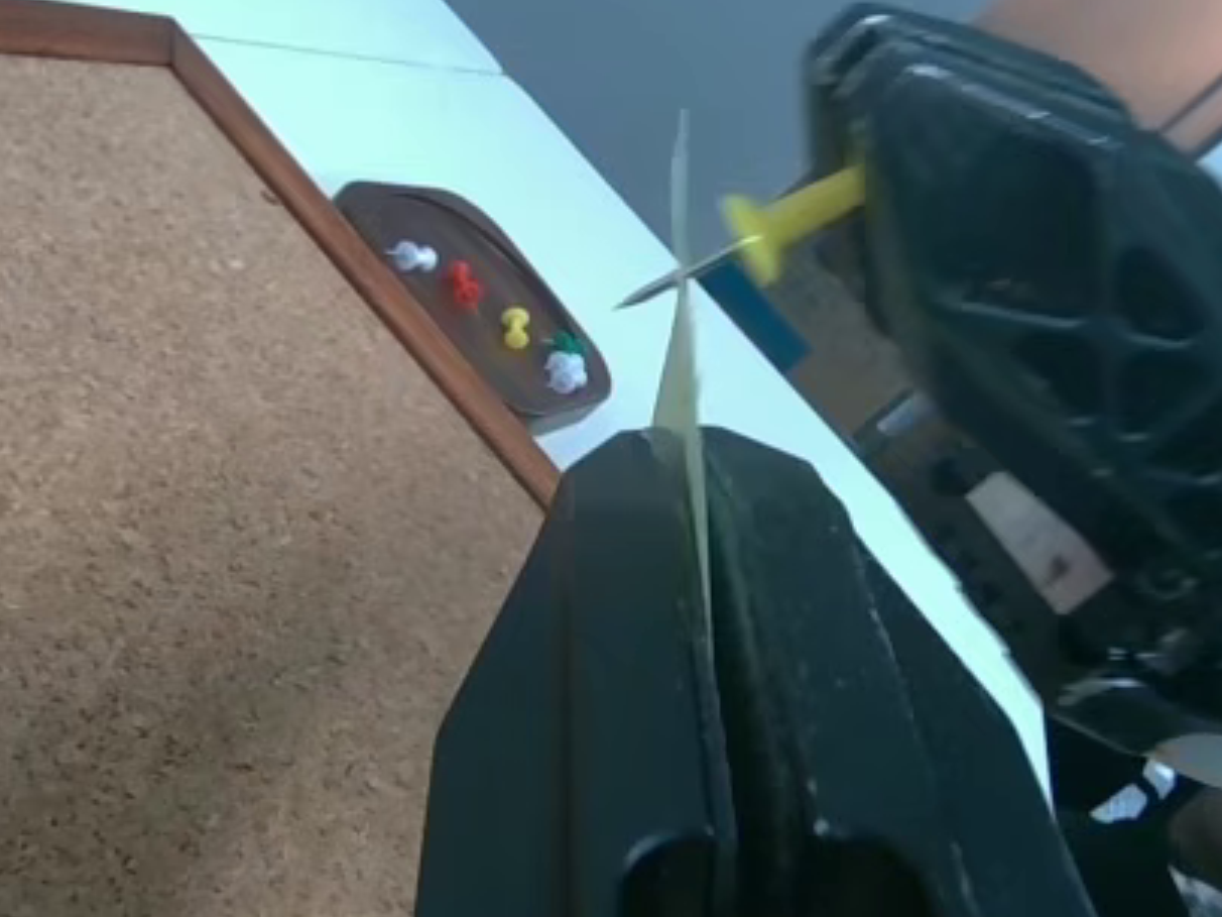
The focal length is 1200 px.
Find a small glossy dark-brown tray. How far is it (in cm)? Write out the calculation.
Position in the image: (388, 213)
Endpoints: (393, 186), (583, 414)
Apparent size = sqrt((583 - 393)**2 + (414 - 186)**2) = 297 px
Real size ~ 9.0 cm
Depth = focal length * real size / apparent size = 1200 * 9.0 / 297 = 36.4 cm
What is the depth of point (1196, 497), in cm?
10.6
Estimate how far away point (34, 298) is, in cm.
20.5
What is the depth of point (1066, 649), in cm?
13.2
